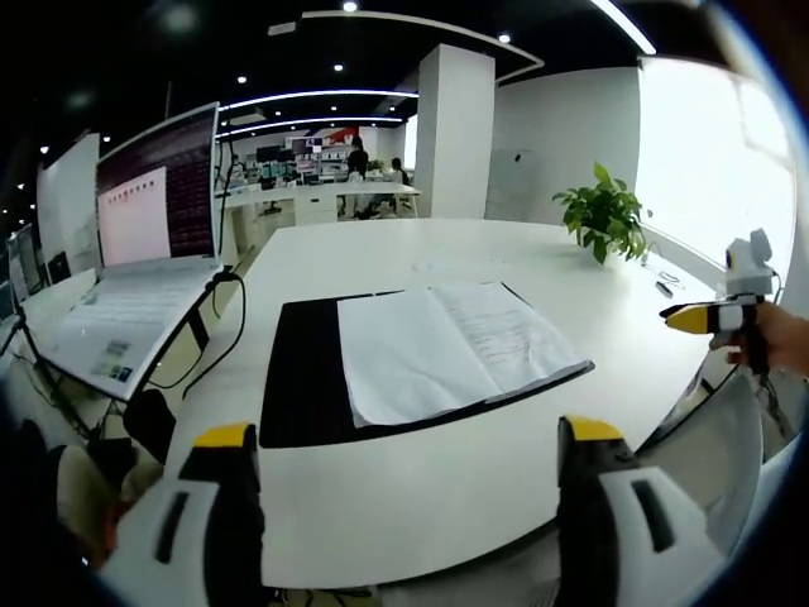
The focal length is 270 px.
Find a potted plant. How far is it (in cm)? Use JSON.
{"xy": [602, 214], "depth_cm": 73.2}
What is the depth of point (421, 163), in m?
2.895
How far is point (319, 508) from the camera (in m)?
0.182
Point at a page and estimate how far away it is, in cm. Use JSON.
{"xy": [411, 369], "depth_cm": 34.9}
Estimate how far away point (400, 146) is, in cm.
613.0
